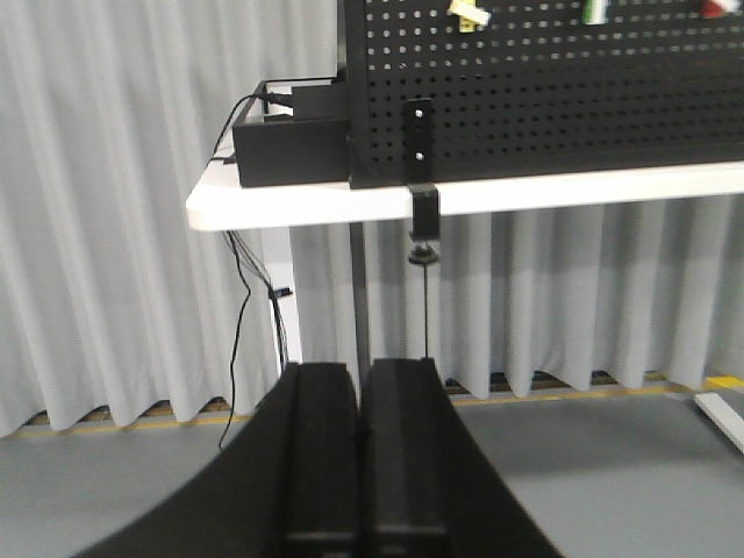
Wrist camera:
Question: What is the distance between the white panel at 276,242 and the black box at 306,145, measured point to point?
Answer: 28.0 cm

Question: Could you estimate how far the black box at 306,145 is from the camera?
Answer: 65.4 cm

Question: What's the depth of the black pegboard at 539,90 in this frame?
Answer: 61.5 cm

